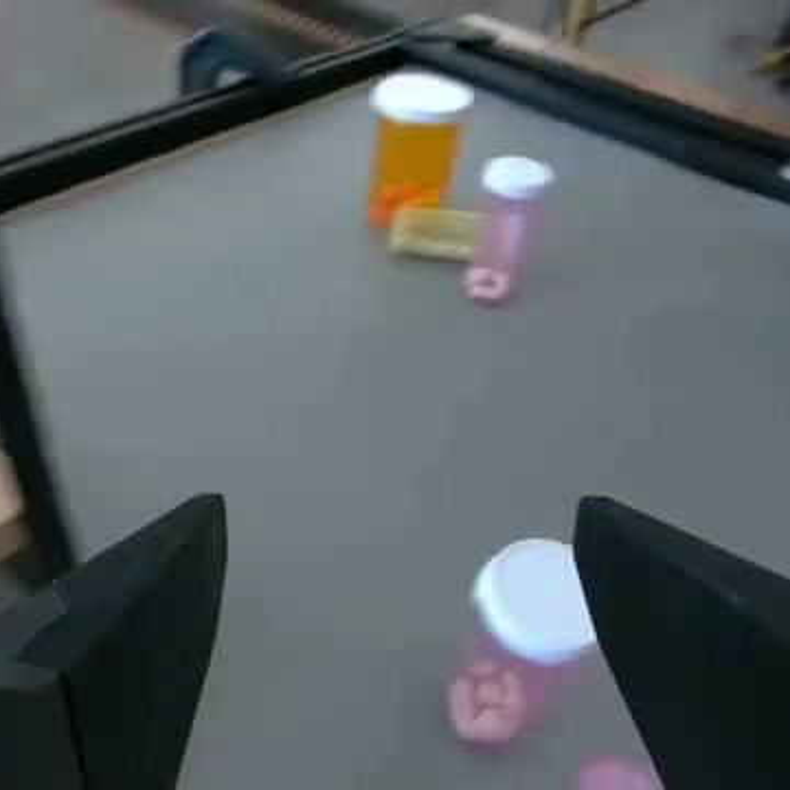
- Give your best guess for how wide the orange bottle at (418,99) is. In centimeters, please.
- 3.8 centimeters
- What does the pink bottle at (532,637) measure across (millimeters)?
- 23 millimeters
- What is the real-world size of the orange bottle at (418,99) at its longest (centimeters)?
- 6.2 centimeters
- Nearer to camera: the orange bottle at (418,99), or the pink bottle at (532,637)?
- The pink bottle
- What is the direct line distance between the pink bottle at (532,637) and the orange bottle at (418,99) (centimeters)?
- 26.8 centimeters
